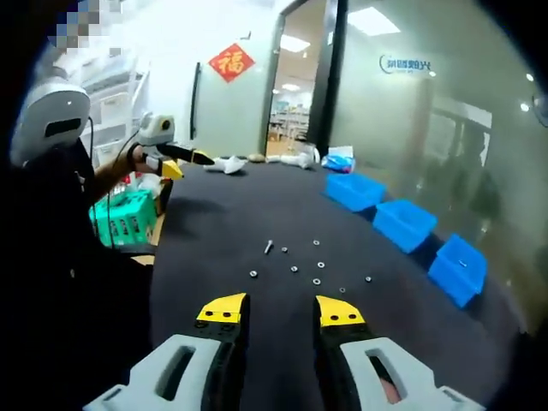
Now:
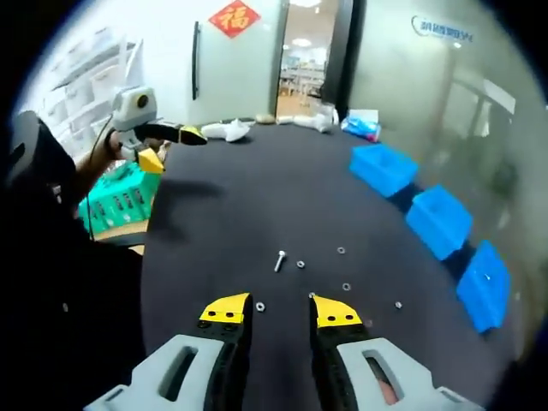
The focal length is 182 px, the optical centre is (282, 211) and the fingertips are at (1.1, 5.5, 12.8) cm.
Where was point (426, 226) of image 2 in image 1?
[392, 227]
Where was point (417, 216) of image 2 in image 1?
[382, 220]
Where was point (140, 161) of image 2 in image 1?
[163, 169]
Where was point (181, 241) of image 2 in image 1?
[189, 248]
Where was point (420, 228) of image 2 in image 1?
[387, 229]
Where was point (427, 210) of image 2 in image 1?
[392, 214]
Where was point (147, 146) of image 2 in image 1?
[169, 159]
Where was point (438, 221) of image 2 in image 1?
[403, 222]
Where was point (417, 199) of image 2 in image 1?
[381, 207]
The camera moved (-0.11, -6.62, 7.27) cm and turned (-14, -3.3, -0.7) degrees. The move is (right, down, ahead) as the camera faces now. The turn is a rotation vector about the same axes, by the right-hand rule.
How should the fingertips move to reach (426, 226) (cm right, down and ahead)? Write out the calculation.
Match in image 1: (392, 227)
Lens distortion: large, but it has little effect on this depth
With the camera's turn undone = (392, 227) rotated by (14, 3.3, 0.7) degrees = (408, 183)
Parallax in y = 183 − 226 = -43 px
Pixels from centre = 183 − 211 = -28 px
Depth = (focal length × move down − pixels from centre × move ahead) ÷ parallax = (182 × (-6.62) − (-28) × 7.27) ÷ (-43) = (-1204.84 − (-203.56)) ÷ (-43) = -1001.28 ÷ (-43) = 23.3 cm
Right of the camera ≈ 24.0 cm
Down from the camera ≈ 2.5 cm
Offset = (right, down, depth) − fingertips = (24.0, 2.5, 23.3) − (1.1, 5.5, 12.8) = (22.9, -3.0, 10.5) cm
Is that point where the fingertips would close? no
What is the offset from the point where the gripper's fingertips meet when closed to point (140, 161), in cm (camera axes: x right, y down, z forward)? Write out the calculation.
Match in image 1: (163, 169)
Lens distortion: too large to triangulate
Depth ≈ 18.2 cm
Right of the camera ≈ -19.1 cm
Down from the camera ≈ -6.7 cm
Offset = (right, down, depth) − fingertips = (-19.1, -6.7, 18.2) − (1.1, 5.5, 12.8) = (-20.2, -12.2, 5.4) cm
Is that point where the fingertips would close? no
